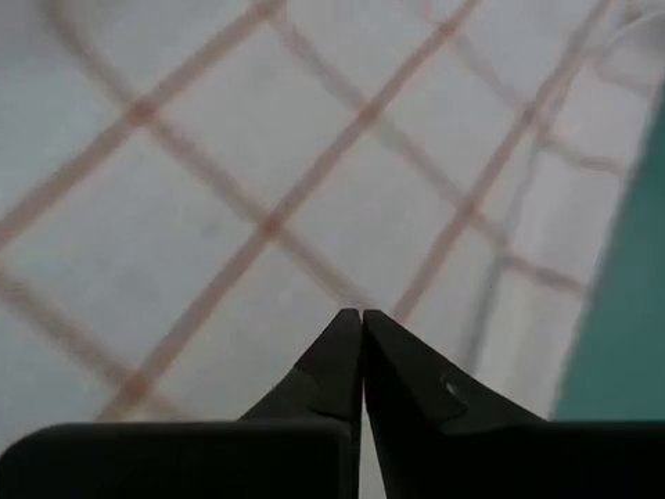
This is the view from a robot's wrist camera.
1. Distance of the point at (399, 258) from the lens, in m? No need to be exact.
approx. 0.17 m
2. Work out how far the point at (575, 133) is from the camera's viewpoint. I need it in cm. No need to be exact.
approx. 23 cm
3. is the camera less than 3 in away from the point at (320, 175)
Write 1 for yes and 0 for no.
0
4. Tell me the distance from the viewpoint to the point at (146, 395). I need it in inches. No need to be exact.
approx. 5 in
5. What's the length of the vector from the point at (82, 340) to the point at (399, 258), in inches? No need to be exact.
approx. 4 in
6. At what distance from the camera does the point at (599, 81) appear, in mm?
approx. 246 mm
